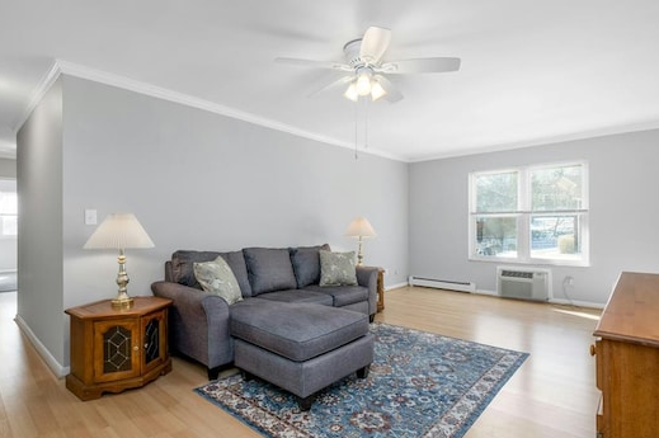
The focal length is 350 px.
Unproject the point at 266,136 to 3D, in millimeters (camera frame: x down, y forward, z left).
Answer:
(-1021, 4297, 787)

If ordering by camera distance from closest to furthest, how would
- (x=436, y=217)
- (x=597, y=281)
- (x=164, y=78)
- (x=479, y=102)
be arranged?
(x=164, y=78) → (x=479, y=102) → (x=597, y=281) → (x=436, y=217)

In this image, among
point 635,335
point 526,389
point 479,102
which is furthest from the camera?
point 479,102

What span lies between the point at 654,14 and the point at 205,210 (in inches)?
151

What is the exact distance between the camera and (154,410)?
2.26 metres

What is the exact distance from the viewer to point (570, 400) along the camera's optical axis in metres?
2.38

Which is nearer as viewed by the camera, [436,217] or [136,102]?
[136,102]

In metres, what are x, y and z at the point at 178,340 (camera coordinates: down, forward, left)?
(1.04, 2.96, 1.29)

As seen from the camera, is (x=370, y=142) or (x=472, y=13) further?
(x=370, y=142)

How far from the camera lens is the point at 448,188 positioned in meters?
6.30

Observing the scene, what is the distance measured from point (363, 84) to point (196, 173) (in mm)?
2036

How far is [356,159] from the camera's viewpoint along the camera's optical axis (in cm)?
561

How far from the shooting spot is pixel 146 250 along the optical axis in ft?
10.5

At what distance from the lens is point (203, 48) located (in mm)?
2557

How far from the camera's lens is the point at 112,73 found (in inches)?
116

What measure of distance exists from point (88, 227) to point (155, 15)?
70.0 inches

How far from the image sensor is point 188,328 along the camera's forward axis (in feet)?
9.25

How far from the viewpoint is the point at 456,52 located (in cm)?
259

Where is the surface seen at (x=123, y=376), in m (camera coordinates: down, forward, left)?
(1.13, 2.48, 1.47)

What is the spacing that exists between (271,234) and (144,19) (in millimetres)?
2618

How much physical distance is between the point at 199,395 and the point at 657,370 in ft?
8.24

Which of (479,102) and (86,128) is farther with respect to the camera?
(479,102)

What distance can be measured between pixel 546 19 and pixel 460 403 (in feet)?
8.41
